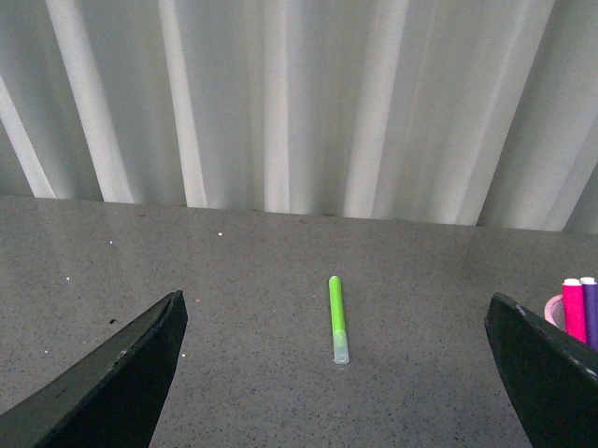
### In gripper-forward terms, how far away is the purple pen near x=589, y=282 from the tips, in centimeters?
Approximately 20.0 centimeters

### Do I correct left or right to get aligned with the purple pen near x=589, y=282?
Right

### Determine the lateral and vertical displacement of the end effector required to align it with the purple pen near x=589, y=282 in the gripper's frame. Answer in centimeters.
26.6 centimeters right and 14.9 centimeters down

